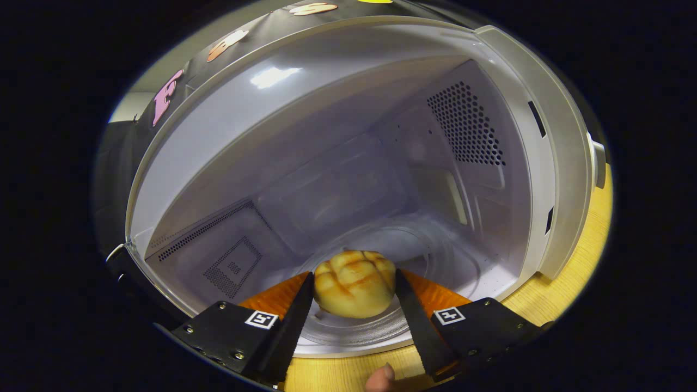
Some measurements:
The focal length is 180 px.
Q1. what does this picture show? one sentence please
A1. a gripper is holding a golden-brown bun in front of an open white microwave.

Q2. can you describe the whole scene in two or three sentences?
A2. a wide fisheye view looks into an open microwave with a pale interior and perforated vent panels. two gripper fingers with orange parts and small black-and-white markers hold a round, bread-like item at the opening. the microwave sits on a light wood-look surface, and some colorful shapes, including a pink letter, are visible near the top edge.

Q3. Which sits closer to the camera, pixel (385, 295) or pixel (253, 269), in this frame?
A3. pixel (385, 295)

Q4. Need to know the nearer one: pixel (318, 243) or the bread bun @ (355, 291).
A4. bread bun @ (355, 291)

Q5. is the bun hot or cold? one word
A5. unknown

